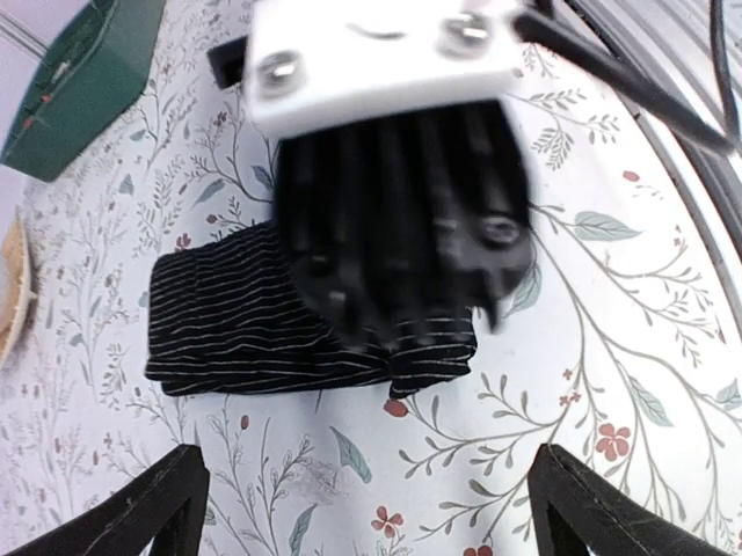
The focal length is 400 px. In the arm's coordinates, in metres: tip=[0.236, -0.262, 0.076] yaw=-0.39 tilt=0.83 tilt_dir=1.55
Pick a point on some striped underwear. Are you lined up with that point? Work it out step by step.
Striped underwear: at (233, 330)
Spot straight below the gripper: (432, 440)
Error right in the image ≈ -0.103 m
Error up in the image ≈ 0.054 m
Image right, in the arm's axes = (cos(yaw), sin(yaw)) = (cos(-0.39), sin(-0.39)) = (0.925, -0.380)
Image up, in the arm's axes = (-sin(yaw), cos(yaw)) = (0.380, 0.925)
Move = error right × image right + error up × image up = -0.103 × (0.925, -0.380) + 0.054 × (0.380, 0.925) = (-0.075, 0.089) m
Goal = tip + move = (0.236, -0.262) + (-0.075, 0.089) = (0.161, -0.173) m
Length of the move = √((-0.075)² + 0.089²) = 0.116 m
Lined up (within 0.02 m)? 0.116 ≥ 0.02, so no
